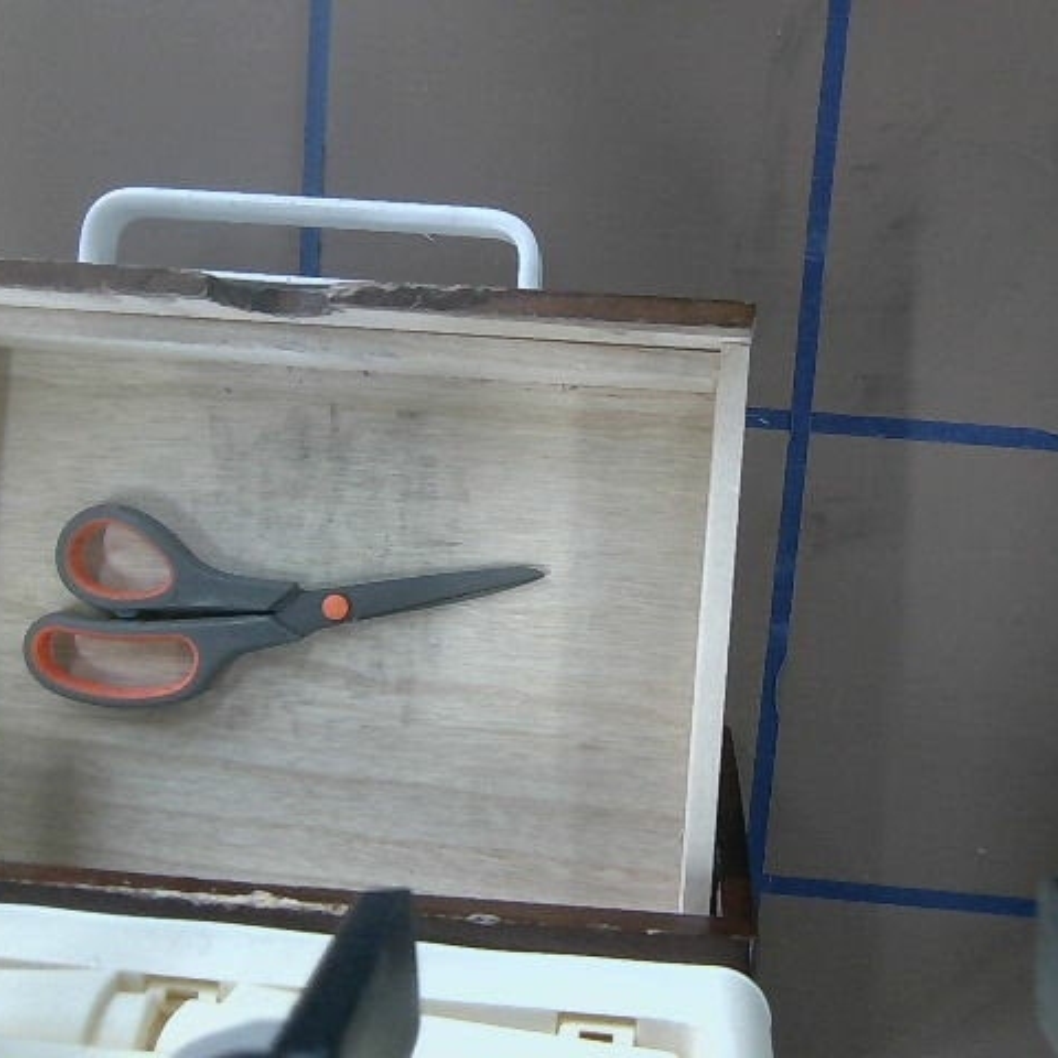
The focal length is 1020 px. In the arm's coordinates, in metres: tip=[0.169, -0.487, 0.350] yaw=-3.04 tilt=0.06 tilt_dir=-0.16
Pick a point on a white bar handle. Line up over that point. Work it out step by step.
White bar handle: pixel (122, 208)
Where the gripper would land: (712, 649)
Offset right in the picture ~ -0.211 m
Offset up in the picture ~ 0.162 m
Picture right, in the arm's axes = (cos(yaw), sin(yaw)) = (cos(-3.04), sin(-3.04)) = (-0.995, -0.101)
Picture up, in the arm's axes = (-sin(yaw), cos(yaw)) = (0.101, -0.995)
Move = offset right * picture right + offset up * picture up = -0.211 * (-0.995, -0.101) + 0.162 * (0.101, -0.995) = (0.226, -0.140) m
New position = tip + move = (0.169, -0.487) + (0.226, -0.140) = (0.395, -0.627) m
Distance to move = sqrt(0.226**2 + (-0.140)**2) = 0.266 m
Lined up before moving (within 0.02 m)? 0.266 >= 0.02, so no
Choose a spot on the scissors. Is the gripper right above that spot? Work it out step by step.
Scissors: pixel (186, 618)
Where the gripper would land: (712, 649)
Offset right in the picture ~ -0.200 m
Offset up in the picture ~ 0.011 m
Picture right, in the arm's axes = (cos(yaw), sin(yaw)) = (cos(-3.04), sin(-3.04)) = (-0.995, -0.101)
Picture up, in the arm's axes = (-sin(yaw), cos(yaw)) = (0.101, -0.995)
Move = offset right * picture right + offset up * picture up = -0.200 * (-0.995, -0.101) + 0.011 * (0.101, -0.995) = (0.200, 0.009) m
New position = tip + move = (0.169, -0.487) + (0.200, 0.009) = (0.369, -0.478) m
Distance to move = sqrt(0.200**2 + 0.009**2) = 0.200 m
Lined up (within 0.02 m)? 0.200 >= 0.02, so no
